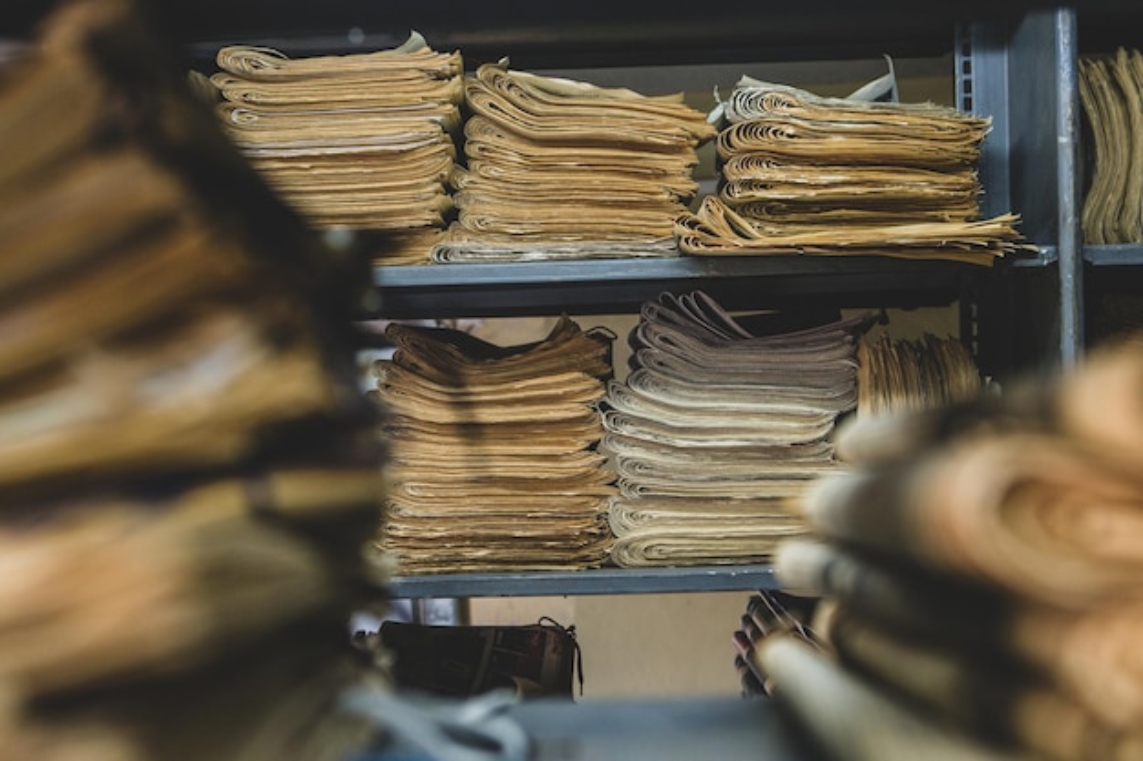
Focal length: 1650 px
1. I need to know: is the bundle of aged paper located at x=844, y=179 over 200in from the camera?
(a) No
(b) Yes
(a)
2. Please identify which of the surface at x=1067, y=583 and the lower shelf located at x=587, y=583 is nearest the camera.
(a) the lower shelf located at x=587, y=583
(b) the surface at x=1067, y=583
(b)
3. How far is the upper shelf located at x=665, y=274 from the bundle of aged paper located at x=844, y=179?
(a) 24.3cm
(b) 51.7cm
(a)
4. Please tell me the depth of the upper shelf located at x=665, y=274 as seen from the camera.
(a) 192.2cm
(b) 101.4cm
(a)
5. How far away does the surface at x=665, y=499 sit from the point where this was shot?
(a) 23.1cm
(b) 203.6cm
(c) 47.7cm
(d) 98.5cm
(b)
